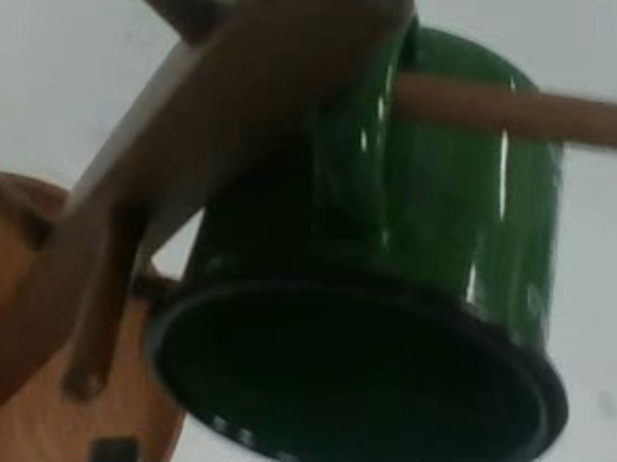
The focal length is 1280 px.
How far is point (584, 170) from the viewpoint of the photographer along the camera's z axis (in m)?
0.625

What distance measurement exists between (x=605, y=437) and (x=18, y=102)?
29.5cm

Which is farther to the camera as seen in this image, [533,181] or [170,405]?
[170,405]

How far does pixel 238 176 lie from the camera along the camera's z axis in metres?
0.266

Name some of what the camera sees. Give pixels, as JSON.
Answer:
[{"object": "mug", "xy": [401, 306]}]

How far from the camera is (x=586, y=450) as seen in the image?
0.574m

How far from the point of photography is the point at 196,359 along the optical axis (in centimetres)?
29.6

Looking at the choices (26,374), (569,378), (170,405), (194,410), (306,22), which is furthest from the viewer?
(569,378)

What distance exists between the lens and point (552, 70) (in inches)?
25.14

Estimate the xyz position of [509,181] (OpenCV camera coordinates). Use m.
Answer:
(0.041, -0.010, 0.264)

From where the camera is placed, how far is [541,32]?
64.4 cm

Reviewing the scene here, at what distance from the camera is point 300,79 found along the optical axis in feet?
0.733

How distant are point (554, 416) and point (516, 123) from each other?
0.067m

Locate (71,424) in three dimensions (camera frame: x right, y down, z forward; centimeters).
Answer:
(-8.8, 7.3, 47.5)

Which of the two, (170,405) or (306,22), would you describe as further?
(170,405)

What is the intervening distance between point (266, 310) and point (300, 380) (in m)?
0.019

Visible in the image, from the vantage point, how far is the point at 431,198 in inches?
9.90

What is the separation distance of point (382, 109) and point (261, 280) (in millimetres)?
42
